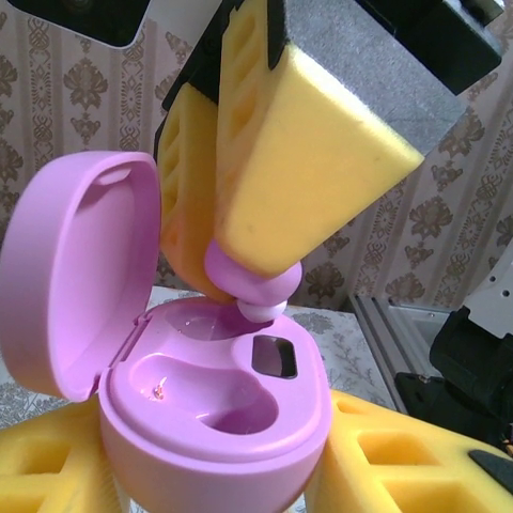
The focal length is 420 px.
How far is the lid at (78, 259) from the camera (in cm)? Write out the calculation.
Physical size ≈ 4.3 cm
Edges: (47, 393), (104, 152)
Size in pixels = √((104 - 47)² + (393 - 152)²) = 248 px
Distance = focal length · physical size / size in pixels = 420 · 4.3 / 248 = 7.3 cm
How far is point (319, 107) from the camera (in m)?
0.07
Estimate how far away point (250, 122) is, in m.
0.08
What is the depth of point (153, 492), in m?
0.07
